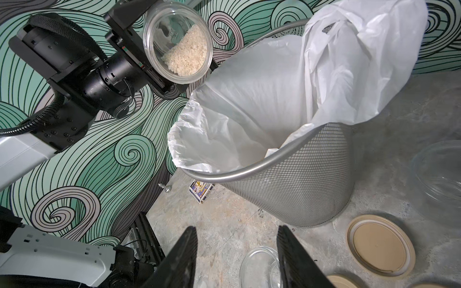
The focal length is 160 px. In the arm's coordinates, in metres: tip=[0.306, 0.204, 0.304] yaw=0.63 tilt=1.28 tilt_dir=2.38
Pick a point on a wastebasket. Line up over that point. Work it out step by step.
Wastebasket: pixel (300, 183)
Spot straight below the gripper: (325, 285)
Gap right in the image ≈ 0.032 m, ignoring height (the point only appears left of the landing spot because of the viewpoint)
Gap up in the image ≈ 0.069 m
Image right, in the arm's axes = (cos(yaw), sin(yaw)) = (cos(0.63), sin(0.63)) = (0.808, 0.589)
Image up, in the arm's axes = (-sin(yaw), cos(yaw)) = (-0.589, 0.808)
Move = gap right · image right + gap up · image up = 0.032 · (0.808, 0.589) + 0.069 · (-0.589, 0.808) = (-0.015, 0.075) m
New position = tip + move = (0.306, 0.204) + (-0.015, 0.075) = (0.291, 0.279) m
Length of the move = √((-0.015)² + 0.075²) = 0.076 m
Lined up already (within 0.02 m)? 0.076 ≥ 0.02, so no
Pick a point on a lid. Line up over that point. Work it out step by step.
Lid: pixel (380, 245)
Spot straight below the gripper: (325, 285)
Gap right in the image ≈ 0.101 m
Gap up in the image ≈ 0.043 m
Image right, in the arm's axes = (cos(yaw), sin(yaw)) = (cos(0.63), sin(0.63)) = (0.808, 0.589)
Image up, in the arm's axes = (-sin(yaw), cos(yaw)) = (-0.589, 0.808)
Move = gap right · image right + gap up · image up = 0.101 · (0.808, 0.589) + 0.043 · (-0.589, 0.808) = (0.056, 0.094) m
New position = tip + move = (0.306, 0.204) + (0.056, 0.094) = (0.362, 0.298) m
Length of the move = √(0.056² + 0.094²) = 0.109 m
Lined up already (within 0.02 m)? 0.109 ≥ 0.02, so no
